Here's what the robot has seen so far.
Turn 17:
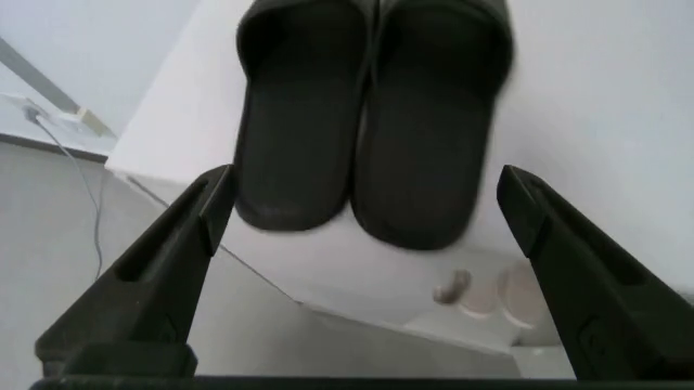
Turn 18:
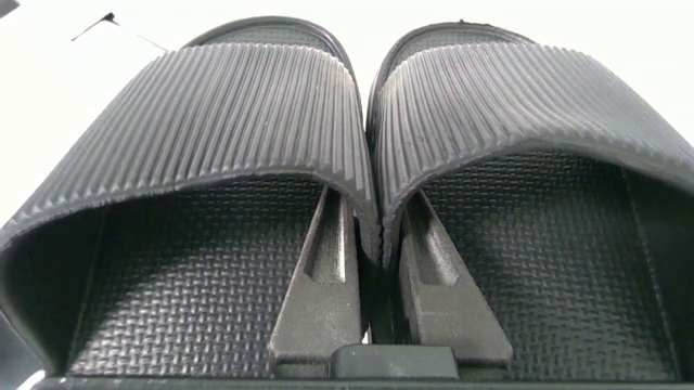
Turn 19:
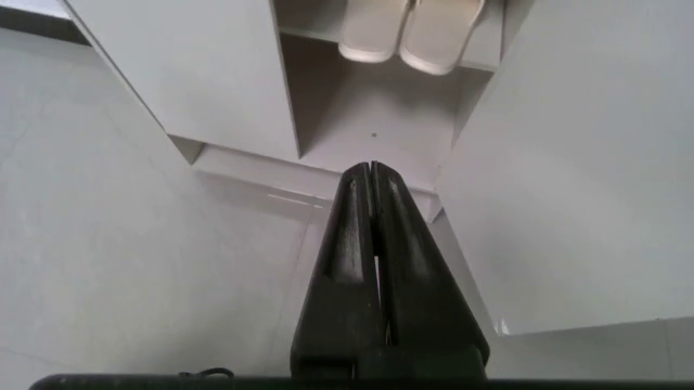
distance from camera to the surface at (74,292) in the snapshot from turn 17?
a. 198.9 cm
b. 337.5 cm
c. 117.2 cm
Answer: c
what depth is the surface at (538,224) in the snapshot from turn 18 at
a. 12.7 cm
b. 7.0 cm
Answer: a
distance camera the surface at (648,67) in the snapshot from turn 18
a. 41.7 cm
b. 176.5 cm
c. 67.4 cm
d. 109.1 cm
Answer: a
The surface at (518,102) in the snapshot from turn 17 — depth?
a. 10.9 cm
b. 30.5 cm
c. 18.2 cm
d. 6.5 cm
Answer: b
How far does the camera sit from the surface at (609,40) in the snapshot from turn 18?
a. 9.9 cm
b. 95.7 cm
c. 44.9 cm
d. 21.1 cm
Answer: c
